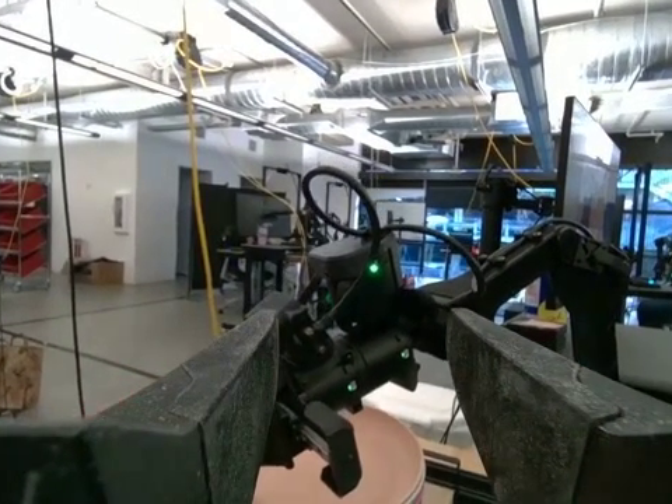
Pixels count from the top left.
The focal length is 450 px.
Point (564, 80) has a depth from the camera of 3.62 meters.
Comparing point (182, 186) and point (62, 373), the smaller distance from the camera belongs to point (62, 373).
Straight-line distance, point (391, 94) to point (62, 373): 3.69 meters.
